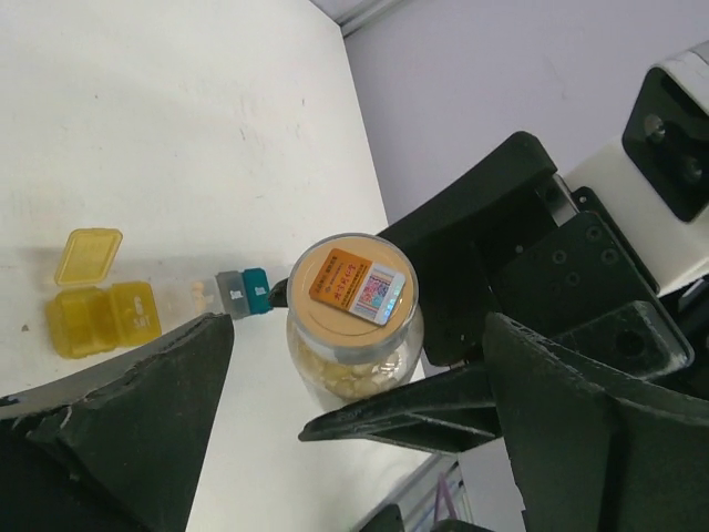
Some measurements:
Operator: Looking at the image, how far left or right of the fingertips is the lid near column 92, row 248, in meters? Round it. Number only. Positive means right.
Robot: -0.15
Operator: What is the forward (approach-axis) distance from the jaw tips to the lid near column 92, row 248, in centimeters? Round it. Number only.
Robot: 8
